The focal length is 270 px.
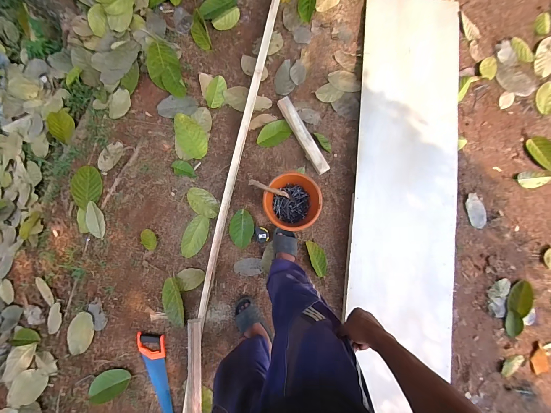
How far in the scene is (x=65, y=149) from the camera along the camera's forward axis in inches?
55.37

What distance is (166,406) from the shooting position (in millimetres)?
1228

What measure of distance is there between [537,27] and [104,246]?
8.086 feet

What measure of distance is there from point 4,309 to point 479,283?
2.520m

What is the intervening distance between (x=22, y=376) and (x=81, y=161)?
106.5cm

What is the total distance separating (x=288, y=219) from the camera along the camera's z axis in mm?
1232

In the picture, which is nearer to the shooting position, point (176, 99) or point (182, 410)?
point (182, 410)

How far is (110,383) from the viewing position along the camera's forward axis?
1.218 meters

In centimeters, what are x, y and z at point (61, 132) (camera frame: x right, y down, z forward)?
(-114.6, -39.9, 142.6)

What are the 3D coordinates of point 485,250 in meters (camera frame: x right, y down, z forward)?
(1.049, 0.222, 1.332)

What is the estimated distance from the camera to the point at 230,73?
4.515ft

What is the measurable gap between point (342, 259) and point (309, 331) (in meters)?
0.721

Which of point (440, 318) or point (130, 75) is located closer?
point (440, 318)

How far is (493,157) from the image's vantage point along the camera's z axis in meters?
1.358

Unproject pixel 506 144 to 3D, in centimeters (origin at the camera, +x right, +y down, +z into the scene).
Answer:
(119.2, -32.0, 137.5)

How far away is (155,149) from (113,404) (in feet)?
3.954

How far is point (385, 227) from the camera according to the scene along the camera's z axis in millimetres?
1257

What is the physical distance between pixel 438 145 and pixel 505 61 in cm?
63.6

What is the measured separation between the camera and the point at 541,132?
4.578 ft

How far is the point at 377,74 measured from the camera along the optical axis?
131.9 cm

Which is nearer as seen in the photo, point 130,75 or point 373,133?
point 373,133
